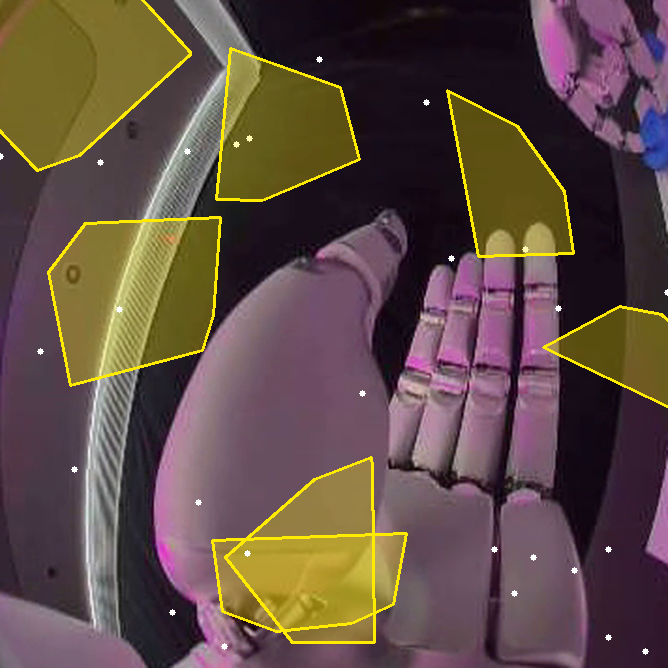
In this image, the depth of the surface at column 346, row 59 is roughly 91.6cm.
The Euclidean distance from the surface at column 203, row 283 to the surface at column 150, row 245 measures 54.8cm.
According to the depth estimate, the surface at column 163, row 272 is 128.1cm from the camera.
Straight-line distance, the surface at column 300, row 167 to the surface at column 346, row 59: 55.6cm.
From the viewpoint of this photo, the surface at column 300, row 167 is 87.1cm away.
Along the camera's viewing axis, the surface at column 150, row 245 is 120.5cm out.
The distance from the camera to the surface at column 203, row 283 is 102.8cm.
